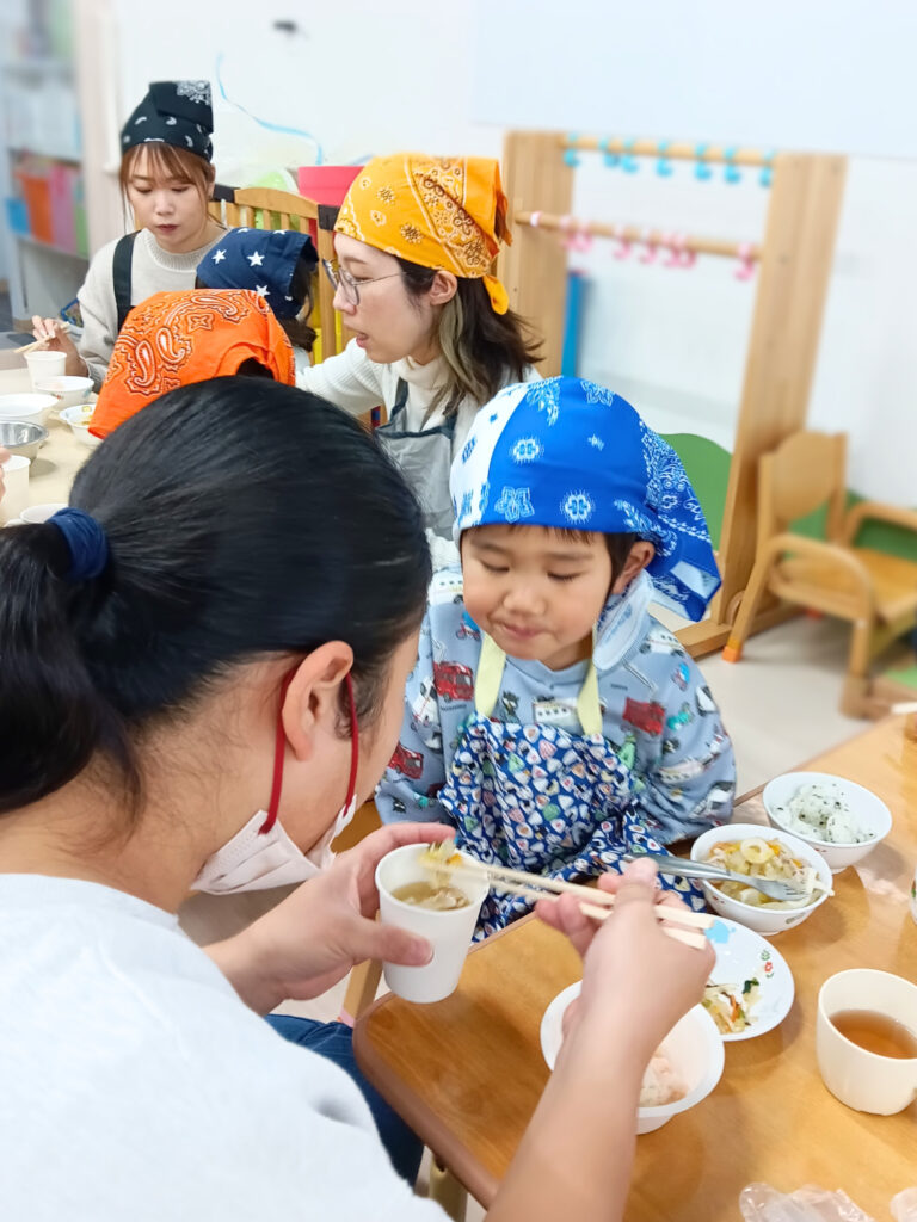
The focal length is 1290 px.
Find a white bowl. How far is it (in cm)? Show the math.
Location: (676, 1045)
Opposite edges: (542, 1022), (721, 1074)
Size in pixels = sqrt((721 - 542)^2 + (1074 - 1022)^2) = 186 px
Physical size: about 10.5 cm
Depth = focal length * physical size / size in pixels = 1290 * 10.5 / 186 = 72.8 cm
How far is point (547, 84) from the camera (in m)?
0.453
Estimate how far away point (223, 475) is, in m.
0.637
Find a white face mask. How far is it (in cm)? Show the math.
Location: (270, 838)
Opposite edges: (232, 893), (356, 714)
Size in pixels = sqrt((356 - 232)^2 + (893 - 714)^2) = 218 px
Physical size: about 12.7 cm
Depth = focal length * physical size / size in pixels = 1290 * 12.7 / 218 = 75.2 cm
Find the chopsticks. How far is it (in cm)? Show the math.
Location: (588, 900)
Opposite edges: (438, 863), (709, 926)
Size in pixels = sqrt((709 - 438)^2 + (926 - 863)^2) = 278 px
Physical size: about 16.3 cm
Depth = focal length * physical size / size in pixels = 1290 * 16.3 / 278 = 75.6 cm
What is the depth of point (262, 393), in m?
0.674
